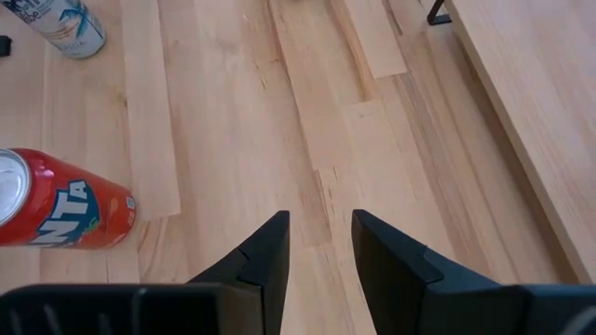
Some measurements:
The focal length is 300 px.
Q1. If a torch held at the camera lights two identical objects, which ends up lit more strongly, the red can at column 67, row 209 or the white can at column 60, row 19?
A) the red can B) the white can
A1. A) the red can

Q2. If this image loads line by line from the top down, which of the white can at column 60, row 19 or the red can at column 67, row 209 appears on screen first?
A) the white can B) the red can
A2. A) the white can

